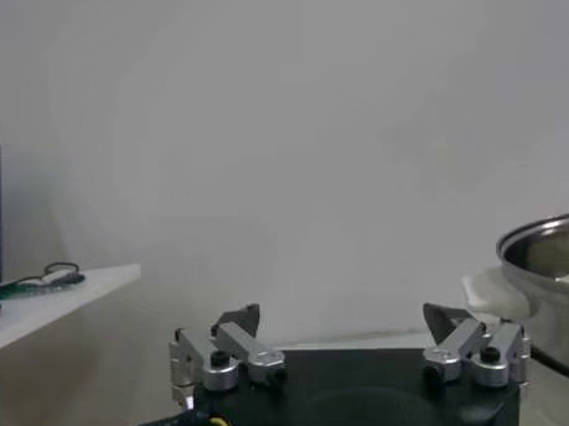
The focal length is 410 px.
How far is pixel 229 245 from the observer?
2.549 ft

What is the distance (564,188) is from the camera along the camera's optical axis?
614 millimetres

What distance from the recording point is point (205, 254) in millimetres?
792

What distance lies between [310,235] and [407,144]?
9.14 inches

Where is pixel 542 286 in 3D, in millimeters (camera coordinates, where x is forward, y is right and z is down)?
(284, 191, 55)

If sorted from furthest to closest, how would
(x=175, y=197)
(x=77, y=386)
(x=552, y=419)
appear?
(x=77, y=386), (x=175, y=197), (x=552, y=419)

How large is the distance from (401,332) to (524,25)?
0.543 meters

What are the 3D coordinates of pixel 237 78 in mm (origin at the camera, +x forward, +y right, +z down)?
(725, -81, -236)

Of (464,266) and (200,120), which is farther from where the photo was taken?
(200,120)

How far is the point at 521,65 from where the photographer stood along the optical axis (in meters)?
0.604

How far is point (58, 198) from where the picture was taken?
85.2 cm

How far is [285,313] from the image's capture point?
0.771 m

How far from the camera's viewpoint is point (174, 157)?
0.778m

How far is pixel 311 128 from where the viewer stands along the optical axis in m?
0.705

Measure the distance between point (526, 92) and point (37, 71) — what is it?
0.881 m

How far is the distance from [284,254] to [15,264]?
0.581 metres

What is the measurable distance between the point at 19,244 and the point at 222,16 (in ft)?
2.048

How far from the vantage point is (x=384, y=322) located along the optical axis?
0.726 meters

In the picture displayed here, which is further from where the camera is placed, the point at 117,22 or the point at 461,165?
the point at 117,22

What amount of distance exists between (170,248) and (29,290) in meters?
0.239

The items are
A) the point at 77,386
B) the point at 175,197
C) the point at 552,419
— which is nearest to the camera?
the point at 552,419

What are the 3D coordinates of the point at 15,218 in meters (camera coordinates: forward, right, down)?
(0.883, -0.550, 0.012)

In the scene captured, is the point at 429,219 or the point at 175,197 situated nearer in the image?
the point at 429,219
